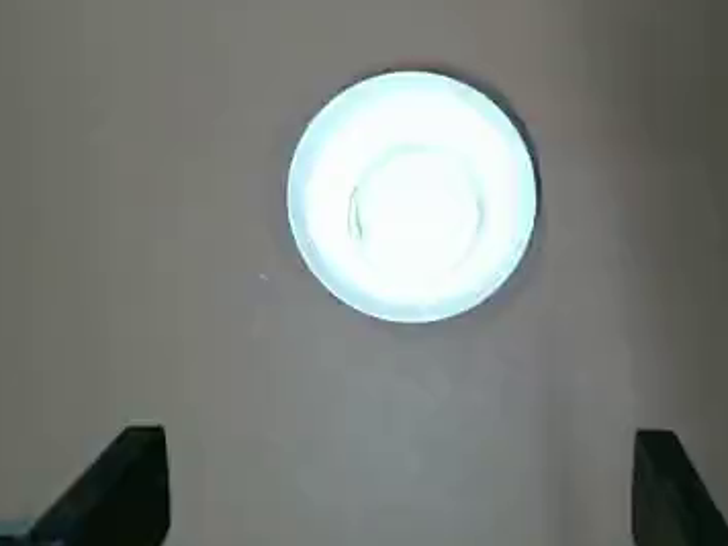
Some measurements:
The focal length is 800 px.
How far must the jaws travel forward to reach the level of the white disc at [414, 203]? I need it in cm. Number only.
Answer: 44.8
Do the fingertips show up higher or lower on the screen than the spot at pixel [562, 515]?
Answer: higher
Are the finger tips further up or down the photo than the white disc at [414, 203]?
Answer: down
